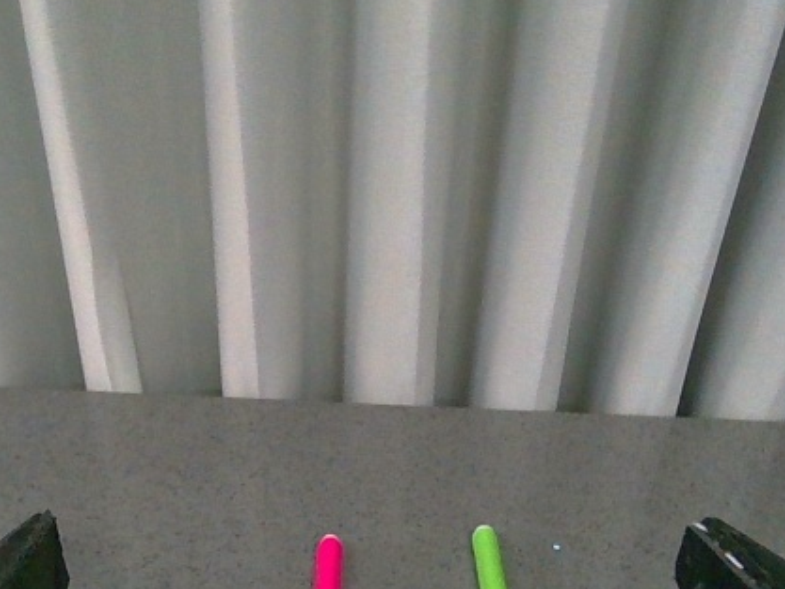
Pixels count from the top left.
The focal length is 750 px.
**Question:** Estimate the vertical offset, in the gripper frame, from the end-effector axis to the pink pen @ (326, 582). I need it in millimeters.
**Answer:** down: 261 millimeters

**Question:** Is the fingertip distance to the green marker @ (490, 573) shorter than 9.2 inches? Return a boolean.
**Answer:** false

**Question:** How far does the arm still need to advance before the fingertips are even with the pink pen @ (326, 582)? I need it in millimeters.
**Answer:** roughly 245 millimeters

